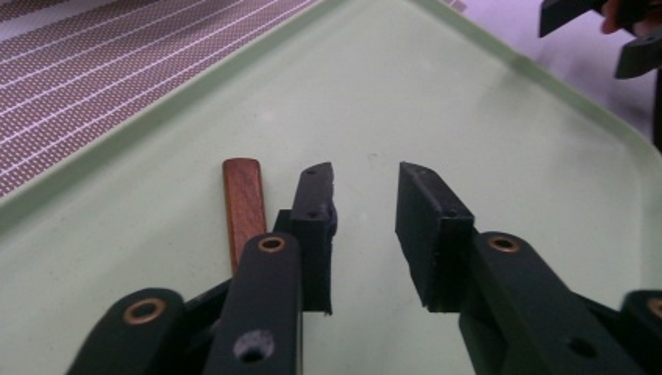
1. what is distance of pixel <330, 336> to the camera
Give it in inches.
5.3 in
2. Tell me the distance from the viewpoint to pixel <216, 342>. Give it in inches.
2.0 in
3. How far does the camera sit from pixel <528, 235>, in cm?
19.1 cm
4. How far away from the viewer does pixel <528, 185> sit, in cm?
21.2 cm
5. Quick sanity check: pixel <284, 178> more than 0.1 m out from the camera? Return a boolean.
true
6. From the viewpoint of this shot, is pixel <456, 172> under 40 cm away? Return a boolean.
true
